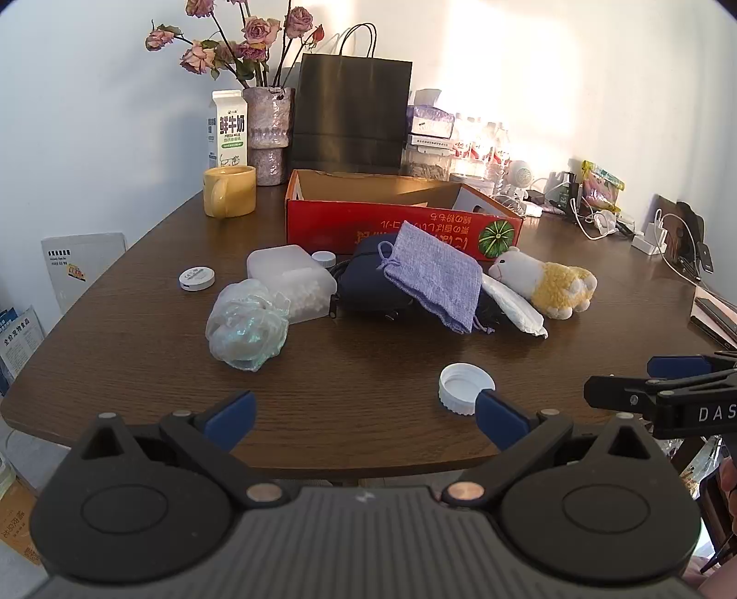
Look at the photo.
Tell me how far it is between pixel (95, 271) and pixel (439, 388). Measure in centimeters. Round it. 120 cm
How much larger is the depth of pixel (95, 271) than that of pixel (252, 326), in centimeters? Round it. 68 cm
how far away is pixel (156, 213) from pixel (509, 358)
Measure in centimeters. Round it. 99 cm
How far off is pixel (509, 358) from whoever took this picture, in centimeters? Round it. 29 cm
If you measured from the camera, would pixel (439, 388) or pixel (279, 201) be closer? pixel (439, 388)
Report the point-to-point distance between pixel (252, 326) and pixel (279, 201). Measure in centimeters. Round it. 48 cm
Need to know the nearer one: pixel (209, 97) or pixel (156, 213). pixel (209, 97)
